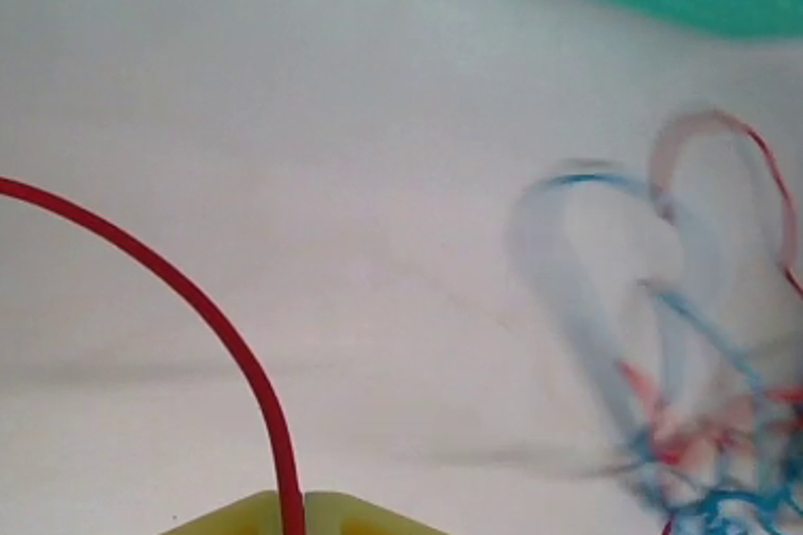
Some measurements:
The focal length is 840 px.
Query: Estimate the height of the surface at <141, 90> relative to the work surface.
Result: Its height is 0.0 centimeters.
